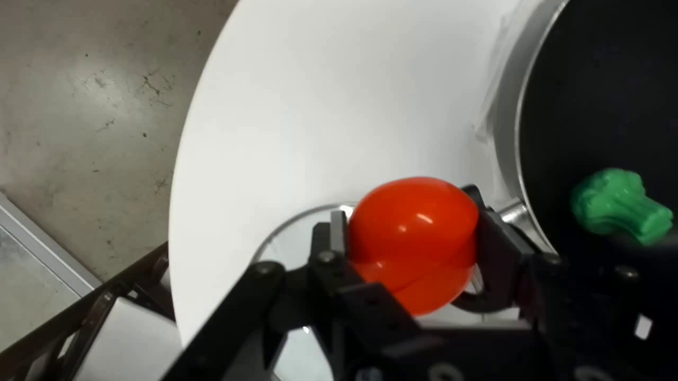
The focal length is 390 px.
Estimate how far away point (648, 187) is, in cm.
31.1
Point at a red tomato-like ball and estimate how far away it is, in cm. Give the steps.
Pixel: (413, 238)
Endpoints: (363, 198), (469, 277)
Size in pixels = sqrt((469 - 363)^2 + (277 - 198)^2) = 132 px
True size ≈ 5.3 cm
Depth = focal length * true size / size in pixels = 390 * 5.3 / 132 = 15.7 cm
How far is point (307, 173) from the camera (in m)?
0.38
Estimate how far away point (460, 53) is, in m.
0.33
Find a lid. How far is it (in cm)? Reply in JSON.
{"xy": [288, 238], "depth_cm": 39.6}
